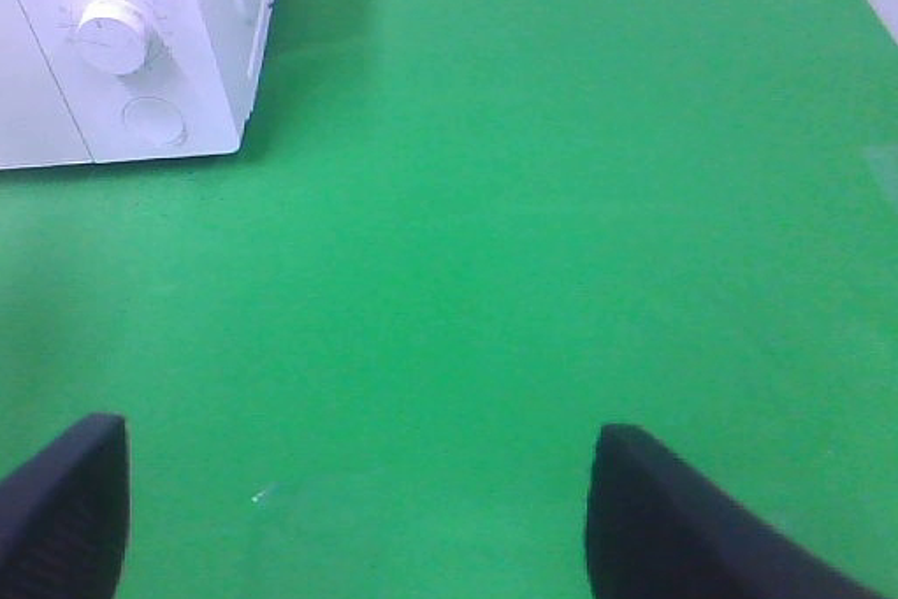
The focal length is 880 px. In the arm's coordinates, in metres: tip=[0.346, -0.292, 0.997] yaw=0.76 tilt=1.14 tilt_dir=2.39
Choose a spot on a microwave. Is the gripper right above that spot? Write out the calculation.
Microwave: at (9, 13)
Spot straight below the gripper: below the picture
Error right in the picture ~ -0.194 m
Error up in the picture ~ 0.352 m
Picture right, in the arm's axes = (cos(yaw), sin(yaw)) = (cos(0.76), sin(0.76)) = (0.725, 0.689)
Picture up, in the arm's axes = (-sin(yaw), cos(yaw)) = (-0.689, 0.725)
Move = error right * picture right + error up * picture up = -0.194 * (0.725, 0.689) + 0.352 * (-0.689, 0.725) = (-0.383, 0.122) m
Target = tip + move = (0.346, -0.292) + (-0.383, 0.122) = (-0.037, -0.170) m
Distance to move = sqrt((-0.383)**2 + 0.122**2) = 0.402 m
Lined up (within 0.02 m)? 0.402 >= 0.02, so no
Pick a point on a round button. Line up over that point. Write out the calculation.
Round button: at (111, 34)
Spot straight below the gripper: below the picture
Error right in the picture ~ -0.140 m
Error up in the picture ~ 0.333 m
Picture right, in the arm's axes = (cos(yaw), sin(yaw)) = (cos(0.76), sin(0.76)) = (0.725, 0.689)
Picture up, in the arm's axes = (-sin(yaw), cos(yaw)) = (-0.689, 0.725)
Move = error right * picture right + error up * picture up = -0.140 * (0.725, 0.689) + 0.333 * (-0.689, 0.725) = (-0.331, 0.145) m
Target = tip + move = (0.346, -0.292) + (-0.331, 0.145) = (0.015, -0.147) m
Distance to move = sqrt((-0.331)**2 + 0.145**2) = 0.361 m
Already lined up (within 0.02 m)? 0.361 >= 0.02, so no
